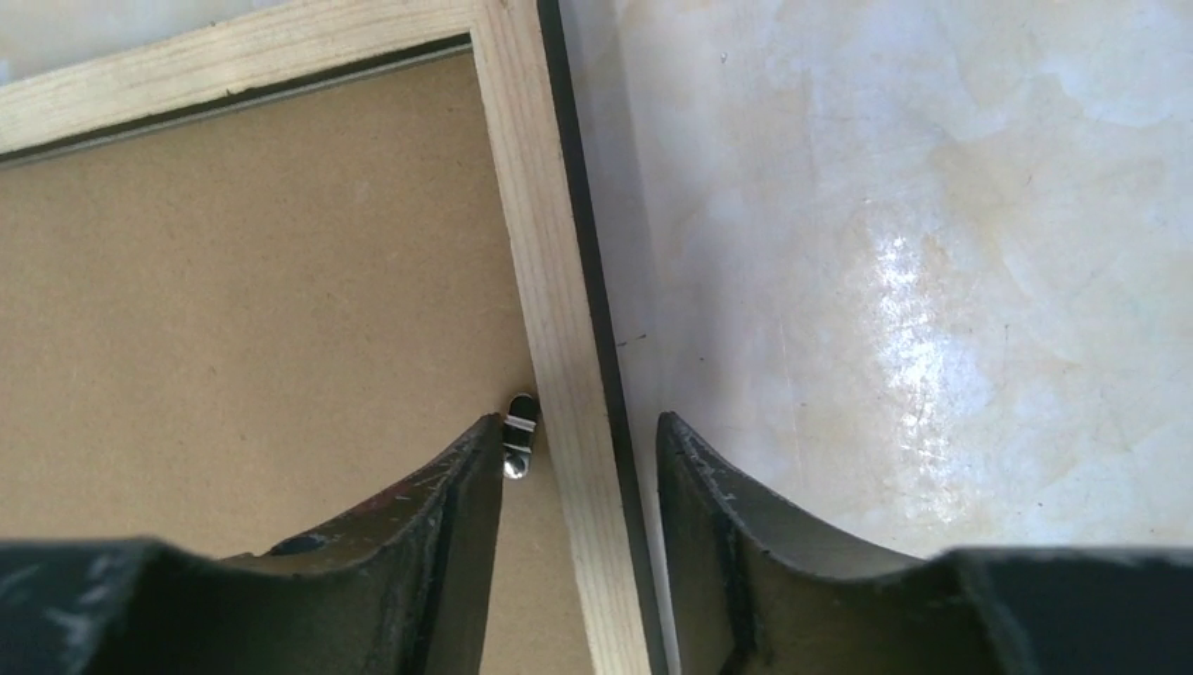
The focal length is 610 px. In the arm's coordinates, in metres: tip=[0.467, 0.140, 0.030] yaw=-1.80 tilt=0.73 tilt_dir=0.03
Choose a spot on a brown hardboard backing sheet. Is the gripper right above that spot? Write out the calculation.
Brown hardboard backing sheet: at (262, 336)
Spot straight below the gripper: (580, 425)
Offset right in the image ≈ -0.094 m
Offset up in the image ≈ 0.017 m
Image right, in the arm's axes = (cos(yaw), sin(yaw)) = (cos(-1.80), sin(-1.80)) = (-0.227, -0.974)
Image up, in the arm's axes = (-sin(yaw), cos(yaw)) = (0.974, -0.227)
Move = offset right × image right + offset up × image up = -0.094 × (-0.227, -0.974) + 0.017 × (0.974, -0.227) = (0.038, 0.088) m
New position = tip + move = (0.467, 0.140) + (0.038, 0.088) = (0.505, 0.228) m
Distance to move = √(0.038² + 0.088²) = 0.096 m
Lined up (within 0.02 m)? 0.096 ≥ 0.02, so no
